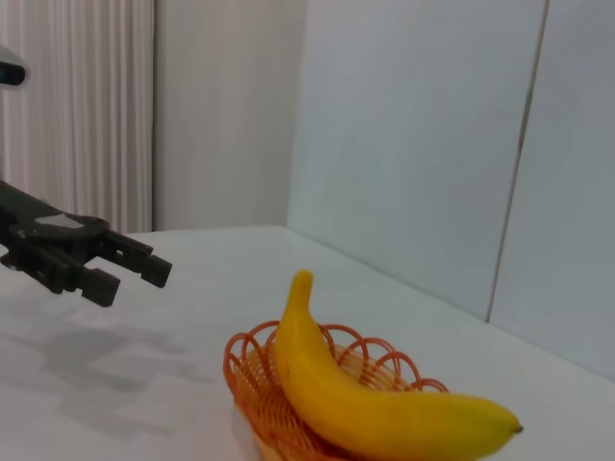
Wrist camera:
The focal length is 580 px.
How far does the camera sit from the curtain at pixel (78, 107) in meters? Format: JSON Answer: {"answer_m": 1.78}
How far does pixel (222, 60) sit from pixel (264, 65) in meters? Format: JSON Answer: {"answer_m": 0.23}
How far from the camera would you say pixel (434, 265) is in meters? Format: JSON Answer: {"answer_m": 0.65}
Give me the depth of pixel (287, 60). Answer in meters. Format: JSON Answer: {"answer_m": 1.27}
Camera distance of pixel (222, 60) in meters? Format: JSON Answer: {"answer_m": 1.54}
